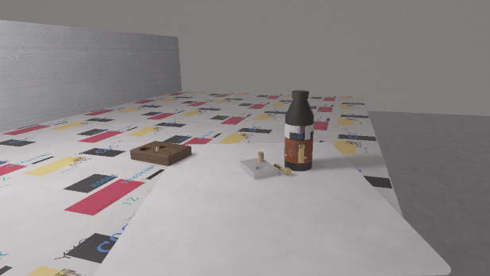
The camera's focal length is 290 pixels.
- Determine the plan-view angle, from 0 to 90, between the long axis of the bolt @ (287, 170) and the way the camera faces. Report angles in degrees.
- 30 deg
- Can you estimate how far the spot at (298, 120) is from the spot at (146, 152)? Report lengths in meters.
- 0.310 meters
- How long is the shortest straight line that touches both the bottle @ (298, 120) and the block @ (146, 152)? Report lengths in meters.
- 0.205 meters
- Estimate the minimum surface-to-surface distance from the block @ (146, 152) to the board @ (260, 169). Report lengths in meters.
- 0.127 meters
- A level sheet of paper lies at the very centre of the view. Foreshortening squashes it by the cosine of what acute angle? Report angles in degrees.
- 74 deg
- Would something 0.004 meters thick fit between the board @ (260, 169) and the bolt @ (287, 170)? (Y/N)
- Y
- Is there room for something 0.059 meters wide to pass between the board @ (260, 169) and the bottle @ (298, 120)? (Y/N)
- N
